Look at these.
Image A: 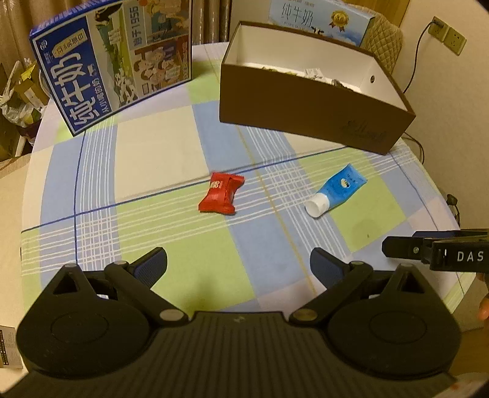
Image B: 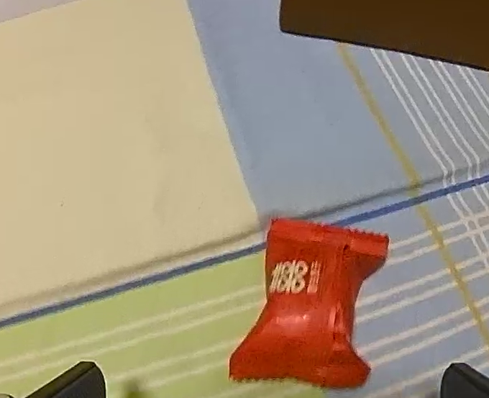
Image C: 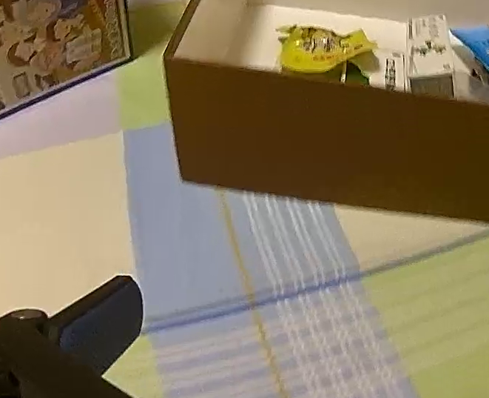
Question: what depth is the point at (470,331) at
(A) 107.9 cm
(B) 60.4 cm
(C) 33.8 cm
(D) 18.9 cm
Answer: (C)

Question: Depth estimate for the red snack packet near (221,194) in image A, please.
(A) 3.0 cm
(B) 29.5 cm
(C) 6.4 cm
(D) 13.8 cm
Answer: (B)

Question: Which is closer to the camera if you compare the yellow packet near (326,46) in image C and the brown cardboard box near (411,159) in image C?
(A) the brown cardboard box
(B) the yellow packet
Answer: (A)

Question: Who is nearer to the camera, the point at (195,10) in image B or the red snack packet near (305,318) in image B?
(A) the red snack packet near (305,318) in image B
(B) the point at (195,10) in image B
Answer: (A)

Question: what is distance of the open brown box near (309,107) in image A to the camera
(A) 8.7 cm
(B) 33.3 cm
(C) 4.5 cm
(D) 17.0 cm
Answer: (B)

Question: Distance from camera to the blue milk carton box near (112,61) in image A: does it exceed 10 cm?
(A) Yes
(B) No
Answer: (A)

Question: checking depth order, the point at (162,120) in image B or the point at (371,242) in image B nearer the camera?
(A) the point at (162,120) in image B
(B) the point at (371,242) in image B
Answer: (B)

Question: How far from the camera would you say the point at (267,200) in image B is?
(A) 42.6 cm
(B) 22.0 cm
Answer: (B)

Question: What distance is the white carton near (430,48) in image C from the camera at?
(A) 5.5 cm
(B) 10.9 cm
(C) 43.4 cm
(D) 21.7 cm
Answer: (C)

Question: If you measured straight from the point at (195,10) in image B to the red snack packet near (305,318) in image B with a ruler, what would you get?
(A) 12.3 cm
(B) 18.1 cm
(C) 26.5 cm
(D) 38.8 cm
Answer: (B)

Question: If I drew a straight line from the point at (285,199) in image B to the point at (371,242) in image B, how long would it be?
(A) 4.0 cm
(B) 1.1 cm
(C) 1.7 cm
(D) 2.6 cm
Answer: (A)

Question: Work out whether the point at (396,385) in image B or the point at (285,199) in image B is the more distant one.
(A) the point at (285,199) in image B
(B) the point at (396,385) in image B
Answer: (A)

